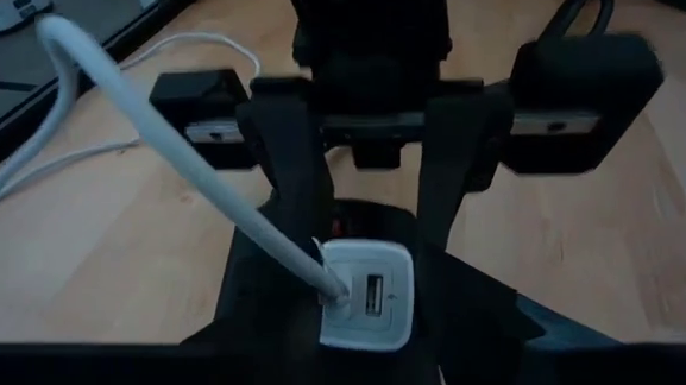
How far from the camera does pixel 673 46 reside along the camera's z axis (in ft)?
1.20

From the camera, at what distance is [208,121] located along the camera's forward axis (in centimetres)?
16.9

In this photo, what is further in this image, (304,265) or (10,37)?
(10,37)

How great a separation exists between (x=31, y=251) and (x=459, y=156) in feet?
0.84

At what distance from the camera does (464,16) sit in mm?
425

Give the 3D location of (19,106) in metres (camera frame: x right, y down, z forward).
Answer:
(-0.267, -0.071, 0.307)

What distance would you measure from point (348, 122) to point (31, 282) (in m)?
0.20

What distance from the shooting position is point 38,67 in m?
1.95

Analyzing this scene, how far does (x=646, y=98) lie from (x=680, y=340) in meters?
0.13

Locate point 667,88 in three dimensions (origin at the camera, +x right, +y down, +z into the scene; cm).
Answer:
(26.7, -8.6, 32.2)

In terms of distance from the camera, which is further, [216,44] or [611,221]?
[216,44]

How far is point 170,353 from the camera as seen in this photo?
0.112 feet

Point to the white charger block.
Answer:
(365, 295)

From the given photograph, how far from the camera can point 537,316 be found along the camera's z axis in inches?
2.54

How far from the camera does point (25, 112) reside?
1.000ft

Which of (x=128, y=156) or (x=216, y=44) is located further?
(x=216, y=44)

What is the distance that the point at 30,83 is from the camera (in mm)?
1847

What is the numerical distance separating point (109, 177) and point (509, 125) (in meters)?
0.26
